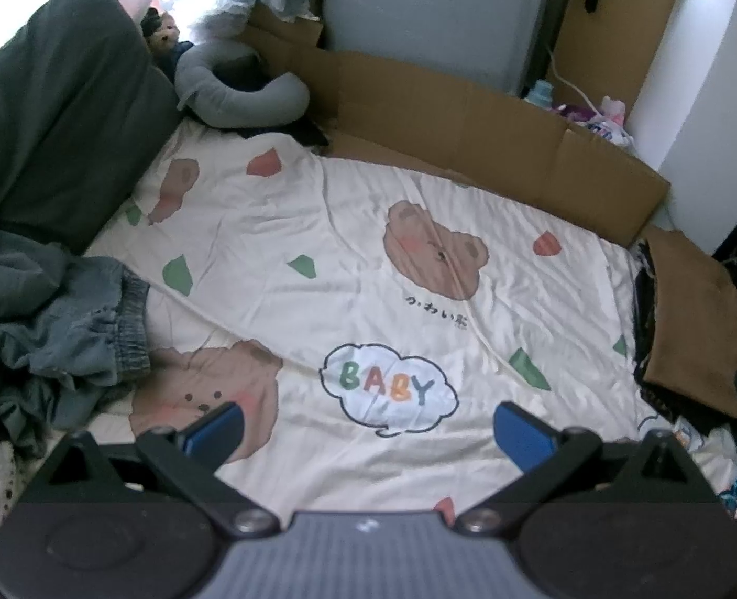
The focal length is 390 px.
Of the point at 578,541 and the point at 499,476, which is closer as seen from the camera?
the point at 578,541

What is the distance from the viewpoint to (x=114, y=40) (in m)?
0.47

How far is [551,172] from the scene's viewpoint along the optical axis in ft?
2.27

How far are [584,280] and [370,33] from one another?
2.102ft

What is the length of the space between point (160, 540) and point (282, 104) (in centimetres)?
81.4

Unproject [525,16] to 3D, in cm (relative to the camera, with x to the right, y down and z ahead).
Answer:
(29.5, -53.1, 54.9)

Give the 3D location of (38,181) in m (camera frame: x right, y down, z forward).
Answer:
(-0.541, -0.197, 0.451)

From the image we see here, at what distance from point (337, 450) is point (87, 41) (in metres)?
0.76

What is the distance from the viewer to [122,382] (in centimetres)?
44.5

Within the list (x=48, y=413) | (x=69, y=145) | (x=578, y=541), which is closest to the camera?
(x=578, y=541)

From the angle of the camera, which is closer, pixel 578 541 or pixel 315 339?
pixel 578 541

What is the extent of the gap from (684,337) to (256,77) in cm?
98.0

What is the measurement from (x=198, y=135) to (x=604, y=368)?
2.785ft

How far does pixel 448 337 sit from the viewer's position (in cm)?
54.7

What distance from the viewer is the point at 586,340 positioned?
548mm

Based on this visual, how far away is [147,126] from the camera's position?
1.983 feet

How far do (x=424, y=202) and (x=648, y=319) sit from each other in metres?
0.45

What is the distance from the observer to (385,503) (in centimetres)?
39.7

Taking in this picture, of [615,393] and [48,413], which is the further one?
[615,393]

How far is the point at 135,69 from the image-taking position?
0.54 m

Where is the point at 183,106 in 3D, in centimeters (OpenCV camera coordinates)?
(-36.4, -38.3, 64.5)

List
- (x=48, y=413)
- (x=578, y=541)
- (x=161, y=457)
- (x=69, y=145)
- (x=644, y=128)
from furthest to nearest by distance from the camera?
(x=644, y=128) → (x=69, y=145) → (x=48, y=413) → (x=161, y=457) → (x=578, y=541)

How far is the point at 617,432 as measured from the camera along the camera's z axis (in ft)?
1.46
